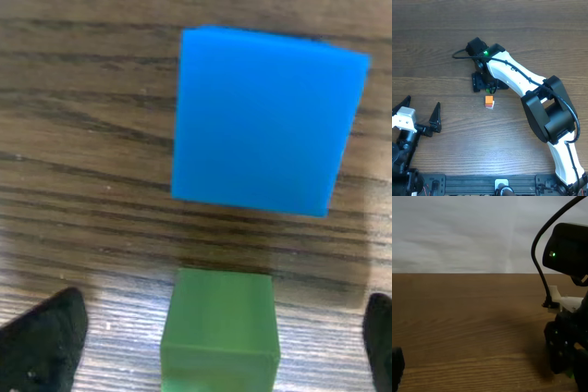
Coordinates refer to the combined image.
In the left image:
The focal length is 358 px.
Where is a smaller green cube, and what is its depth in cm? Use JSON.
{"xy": [221, 326], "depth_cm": 8.1}
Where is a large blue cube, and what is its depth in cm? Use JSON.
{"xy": [269, 120], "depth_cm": 5.3}
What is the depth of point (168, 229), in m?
0.094
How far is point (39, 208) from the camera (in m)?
0.092
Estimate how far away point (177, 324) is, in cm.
8.0
